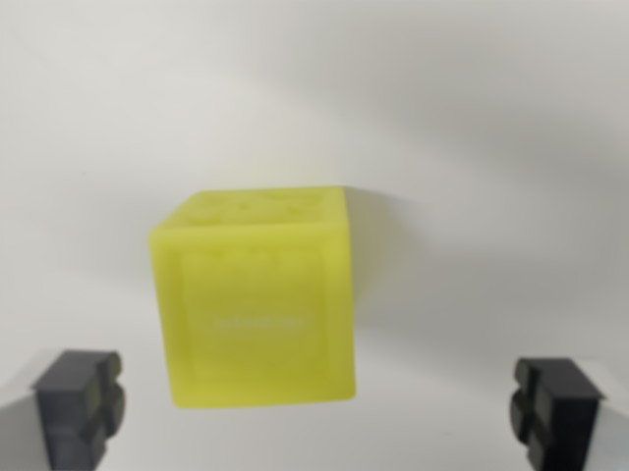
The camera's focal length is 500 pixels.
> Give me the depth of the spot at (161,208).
approx. 18.4 centimetres
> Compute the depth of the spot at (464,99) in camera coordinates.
approx. 17.3 centimetres
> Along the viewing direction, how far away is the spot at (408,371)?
approx. 20.3 centimetres
